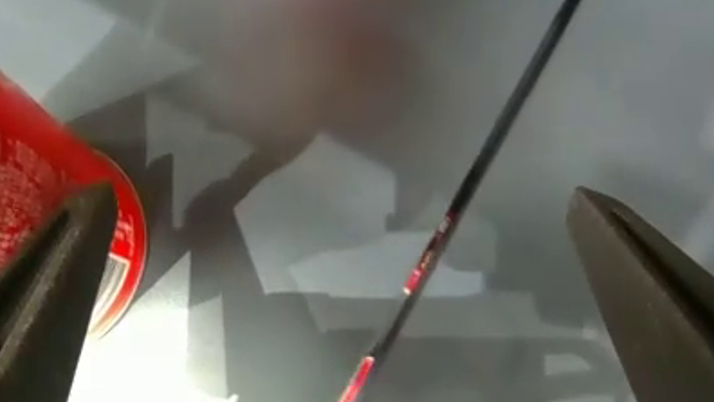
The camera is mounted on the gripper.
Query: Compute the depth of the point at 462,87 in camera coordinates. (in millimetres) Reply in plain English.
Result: It's 214mm away.
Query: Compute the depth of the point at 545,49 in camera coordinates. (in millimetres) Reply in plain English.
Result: It's 221mm away.
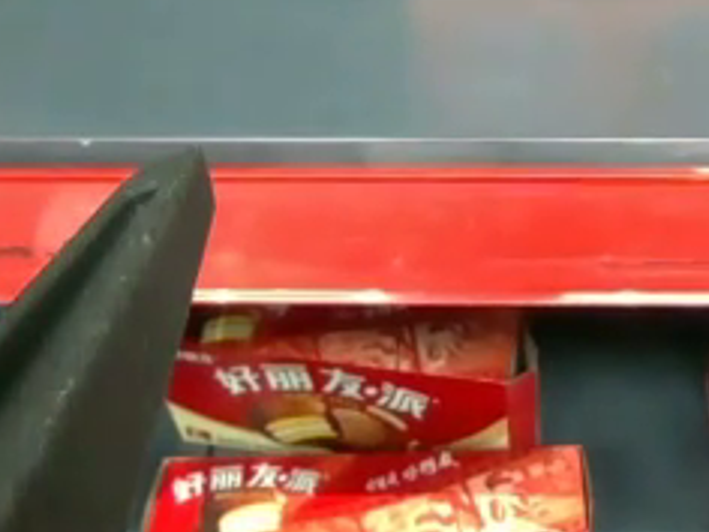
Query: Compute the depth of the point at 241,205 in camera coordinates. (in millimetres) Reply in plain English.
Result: It's 293mm away.
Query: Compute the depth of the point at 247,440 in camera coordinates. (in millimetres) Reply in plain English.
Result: It's 692mm away.
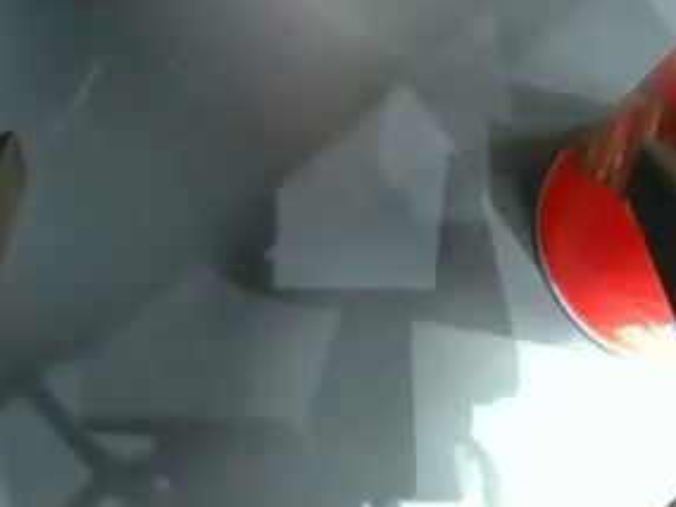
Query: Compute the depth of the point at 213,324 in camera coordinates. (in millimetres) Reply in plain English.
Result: It's 180mm away.
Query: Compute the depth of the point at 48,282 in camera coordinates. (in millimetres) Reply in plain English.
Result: It's 179mm away.
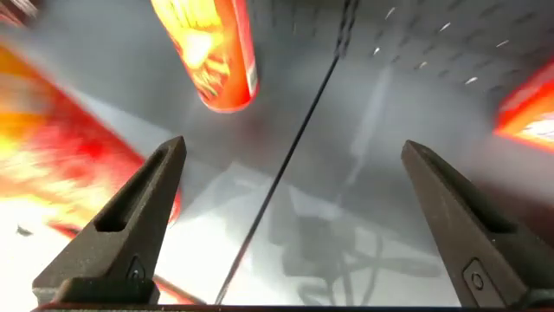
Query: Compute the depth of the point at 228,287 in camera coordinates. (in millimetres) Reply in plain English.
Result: It's 252mm away.
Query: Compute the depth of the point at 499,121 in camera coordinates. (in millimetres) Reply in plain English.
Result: It's 307mm away.
